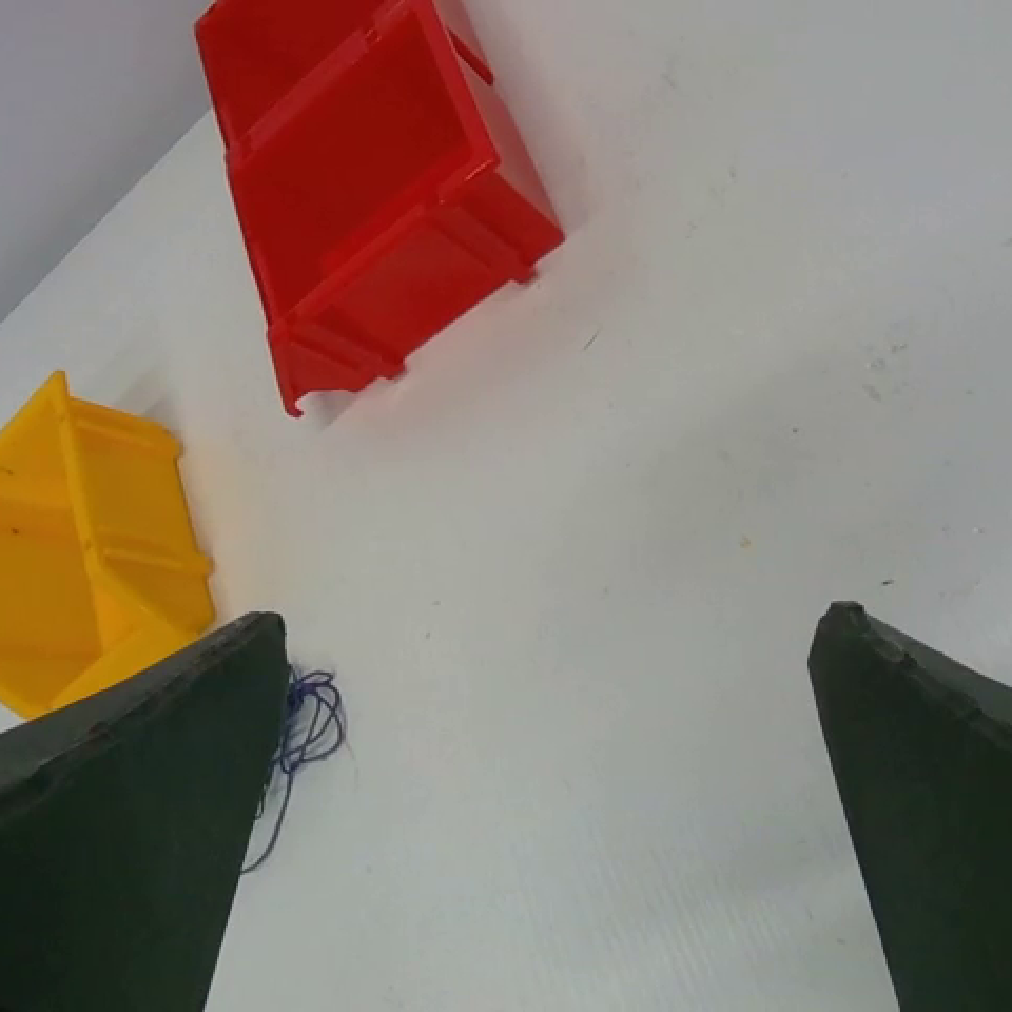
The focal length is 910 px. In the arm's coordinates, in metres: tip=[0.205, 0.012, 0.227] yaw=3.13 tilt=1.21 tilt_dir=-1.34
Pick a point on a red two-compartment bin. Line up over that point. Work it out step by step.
Red two-compartment bin: pixel (388, 146)
Where the gripper would land: (870, 694)
Gap right in the picture ≈ -0.214 m
Gap up in the picture ≈ 0.289 m
Picture right, in the arm's axes = (cos(yaw), sin(yaw)) = (cos(3.13), sin(3.13)) = (-1.000, 0.012)
Picture up, in the arm's axes = (-sin(yaw), cos(yaw)) = (-0.012, -1.000)
Move = gap right × picture right + gap up × picture up = -0.214 × (-1.000, 0.012) + 0.289 × (-0.012, -1.000) = (0.211, -0.292) m
Goal = tip + move = (0.205, 0.012) + (0.211, -0.292) = (0.416, -0.280) m
Length of the move = √(0.211² + (-0.292)²) = 0.360 m
Lined up to begin with (within 0.02 m)? 0.360 ≥ 0.02, so no
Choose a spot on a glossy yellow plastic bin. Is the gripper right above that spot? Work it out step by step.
Glossy yellow plastic bin: pixel (91, 517)
Where the gripper would land: (870, 694)
Gap right in the picture ≈ -0.372 m
Gap up in the picture ≈ 0.098 m
Picture right, in the arm's axes = (cos(yaw), sin(yaw)) = (cos(3.13), sin(3.13)) = (-1.000, 0.012)
Picture up, in the arm's axes = (-sin(yaw), cos(yaw)) = (-0.012, -1.000)
Move = gap right × picture right + gap up × picture up = -0.372 × (-1.000, 0.012) + 0.098 × (-0.012, -1.000) = (0.371, -0.102) m
Goal = tip + move = (0.205, 0.012) + (0.371, -0.102) = (0.576, -0.090) m
Length of the move = √(0.371² + (-0.102)²) = 0.385 m
Lined up (within 0.02 m)? 0.385 ≥ 0.02, so no
